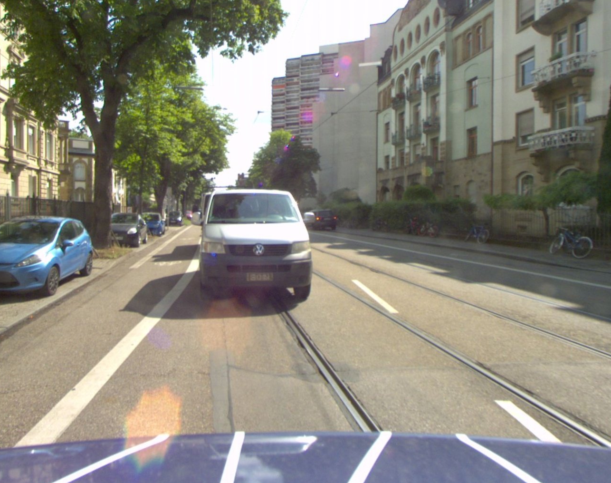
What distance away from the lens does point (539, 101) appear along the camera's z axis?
2608 cm

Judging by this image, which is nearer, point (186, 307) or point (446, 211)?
point (186, 307)

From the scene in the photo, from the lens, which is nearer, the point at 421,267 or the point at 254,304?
the point at 254,304

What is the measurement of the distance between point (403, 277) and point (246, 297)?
4.61 meters

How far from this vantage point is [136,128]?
74.0 feet

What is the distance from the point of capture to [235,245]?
670 centimetres

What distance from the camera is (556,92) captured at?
80.0 ft

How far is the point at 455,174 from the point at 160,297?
30065mm

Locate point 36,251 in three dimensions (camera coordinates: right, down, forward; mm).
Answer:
(-5232, 200, 7707)

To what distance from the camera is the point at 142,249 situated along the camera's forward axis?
696 inches

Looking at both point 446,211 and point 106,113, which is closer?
point 106,113

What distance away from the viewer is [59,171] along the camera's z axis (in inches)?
1367

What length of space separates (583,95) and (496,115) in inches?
277

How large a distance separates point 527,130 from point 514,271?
17.7 m

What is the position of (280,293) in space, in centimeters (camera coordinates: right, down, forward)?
(-44, 78, 667)

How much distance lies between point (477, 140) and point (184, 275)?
26975 millimetres

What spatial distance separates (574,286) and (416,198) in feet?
64.6

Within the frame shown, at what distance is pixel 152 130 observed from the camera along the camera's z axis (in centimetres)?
2319

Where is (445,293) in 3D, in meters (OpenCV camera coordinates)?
(2.66, 0.99, 9.17)

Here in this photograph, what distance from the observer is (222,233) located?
713cm

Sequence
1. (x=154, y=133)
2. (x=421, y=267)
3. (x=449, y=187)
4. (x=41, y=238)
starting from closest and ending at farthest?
(x=41, y=238), (x=421, y=267), (x=154, y=133), (x=449, y=187)

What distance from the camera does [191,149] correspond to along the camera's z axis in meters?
29.3

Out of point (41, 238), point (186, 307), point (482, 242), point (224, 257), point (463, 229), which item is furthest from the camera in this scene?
point (463, 229)
